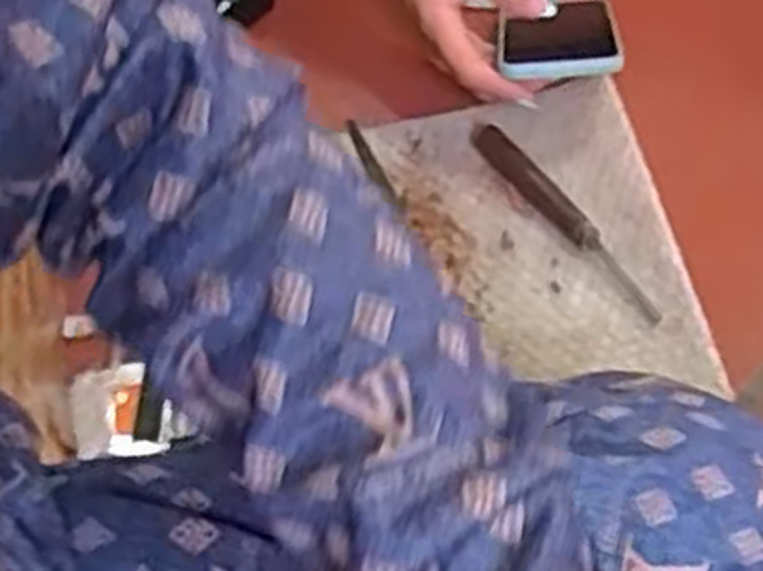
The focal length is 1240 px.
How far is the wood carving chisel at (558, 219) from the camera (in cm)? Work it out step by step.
Edges: (474, 129), (662, 316)
Actual size ~ 16.5 cm
Size in the image = sqrt((662 - 474)**2 + (316 - 129)**2) = 265 px
Depth = focal length * actual size / size in the image = 1240 * 16.5 / 265 = 77.2 cm
